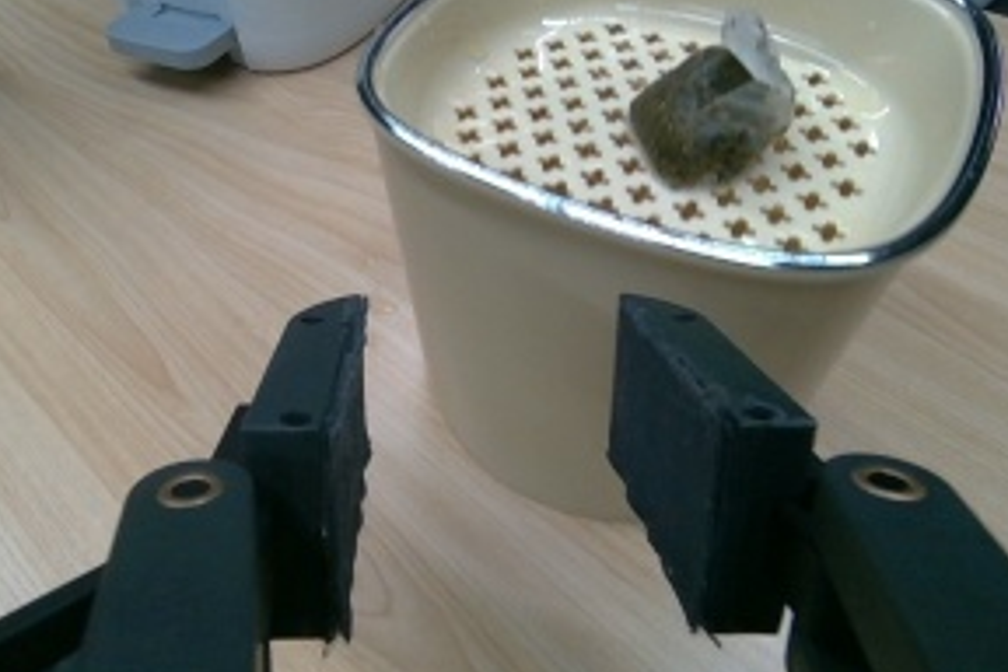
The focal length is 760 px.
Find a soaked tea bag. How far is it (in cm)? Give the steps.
Pixel: (712, 110)
Edges: (655, 163), (776, 57)
Size in the image = √((776 − 655)² + (163 − 57)²) = 161 px
Actual size ≈ 4.3 cm
Depth = focal length × actual size ÷ size in the image = 760 × 4.3 ÷ 161 = 20.3 cm
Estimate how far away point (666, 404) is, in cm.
8.4
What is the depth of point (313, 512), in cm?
7.5
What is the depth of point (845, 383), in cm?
27.6
